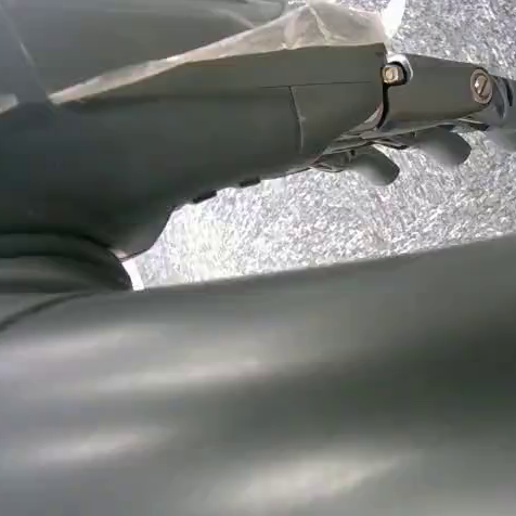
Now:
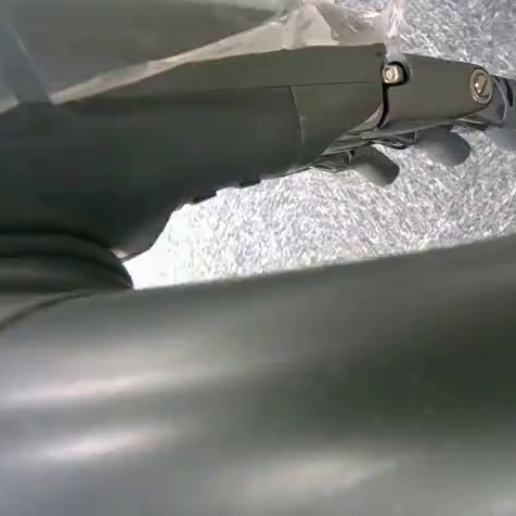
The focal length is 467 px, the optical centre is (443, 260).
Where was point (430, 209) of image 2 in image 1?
[450, 181]
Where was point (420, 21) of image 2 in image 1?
out of view
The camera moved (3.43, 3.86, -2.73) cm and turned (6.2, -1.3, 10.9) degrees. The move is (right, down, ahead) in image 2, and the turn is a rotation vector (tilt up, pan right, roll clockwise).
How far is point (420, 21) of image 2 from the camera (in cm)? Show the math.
Same point in image 1: out of view, so can't triangulate
Estimated depth ≈ 74.5 cm
